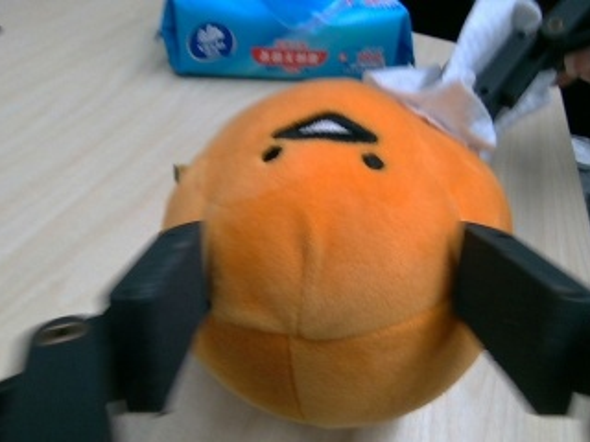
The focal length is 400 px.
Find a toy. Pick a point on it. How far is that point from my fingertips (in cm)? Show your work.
Where the fingertips would meet: pixel (329, 247), depth ≈ 11.4 cm
Toy: pixel (329, 249), depth ≈ 8.2 cm
Forward = object depth - fingertip depth = 8.2 - 11.4 = -3.2 cm
Right of the fingertips ≈ -0.3 cm
Down from the fingertips ≈ -0.2 cm
Distance = sqrt(forward^2 + right^2 + down^2) = sqrt((-3.2)^2 + (-0.3)^2 + (-0.2)^2) = 3.2 cm
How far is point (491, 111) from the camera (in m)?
0.15
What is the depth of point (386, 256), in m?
0.08
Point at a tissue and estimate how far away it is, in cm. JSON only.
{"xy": [465, 83], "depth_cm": 14.1}
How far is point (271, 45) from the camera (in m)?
0.31
